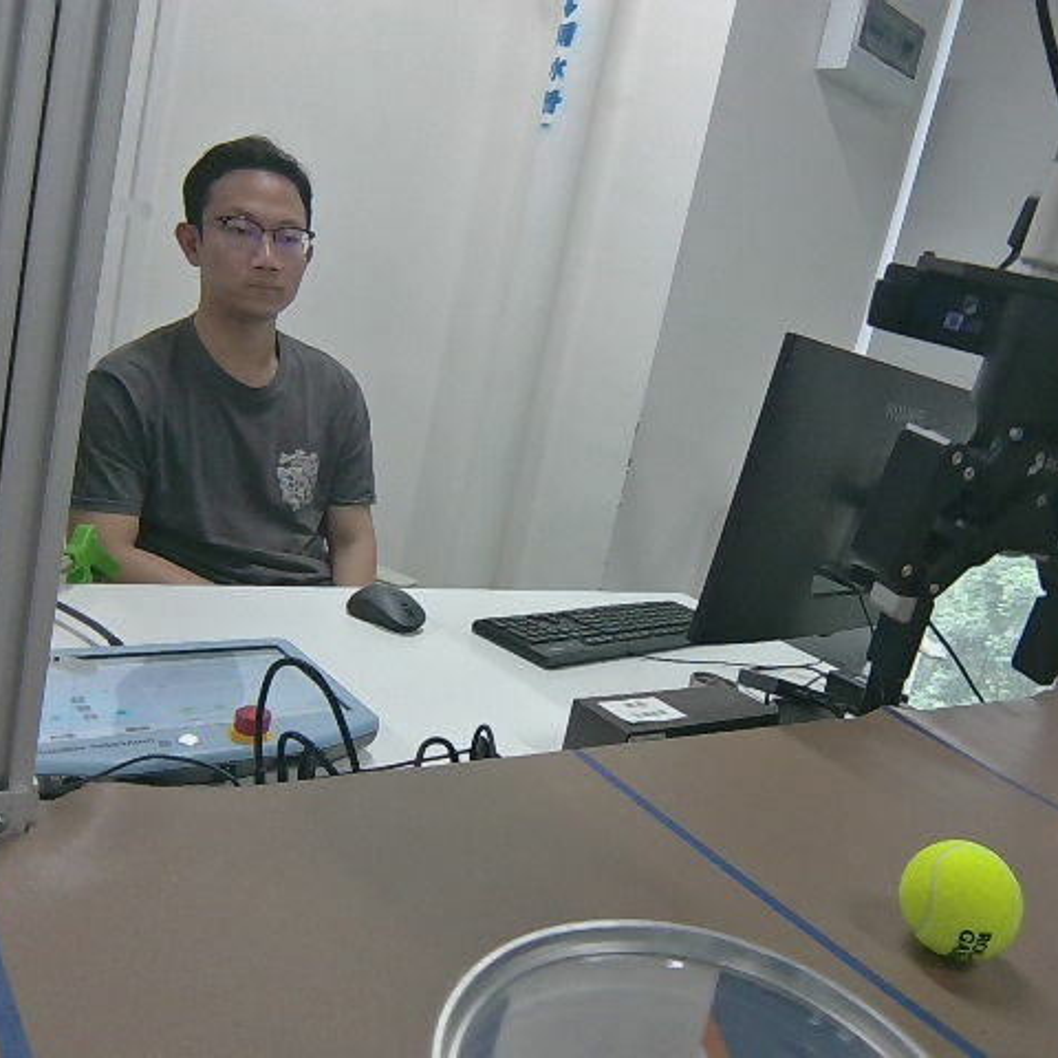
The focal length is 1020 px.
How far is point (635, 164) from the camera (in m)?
2.414
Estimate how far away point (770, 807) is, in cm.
75.2
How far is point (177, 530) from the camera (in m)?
1.526
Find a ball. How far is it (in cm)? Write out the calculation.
Pixel: (959, 893)
Opposite edges: (961, 840), (961, 962)
Apparent span = 962 − 840 = 122 px
True span ≈ 6.7 cm
Distance from the camera = focal length × true span ÷ apparent span = 1020 × 6.7 ÷ 122 = 56.0 cm
